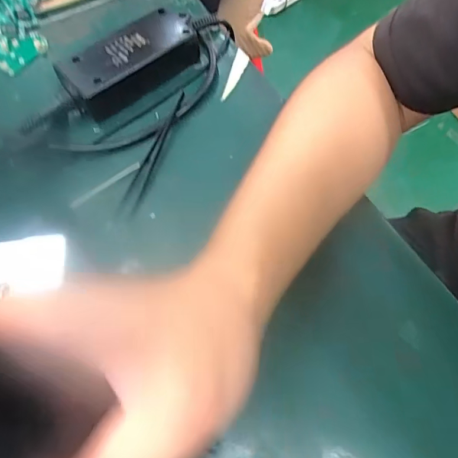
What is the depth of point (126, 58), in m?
0.34
